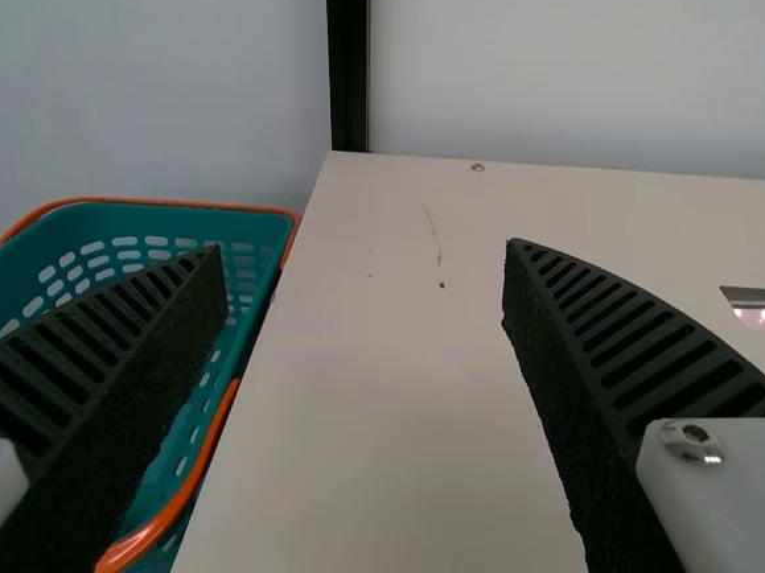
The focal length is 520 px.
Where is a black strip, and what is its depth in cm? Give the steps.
Position in the image: (352, 85)
Opposite edges: (329, 45), (367, 45)
Apparent size = 367 - 329 = 38 px
Real size ~ 3.9 cm
Distance = focal length * real size / apparent size = 520 * 3.9 / 38 = 53.4 cm
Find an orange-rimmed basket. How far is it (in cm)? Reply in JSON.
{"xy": [81, 242], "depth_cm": 54.9}
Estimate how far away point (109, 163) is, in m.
0.66
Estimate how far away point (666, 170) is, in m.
0.63
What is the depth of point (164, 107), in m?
0.61
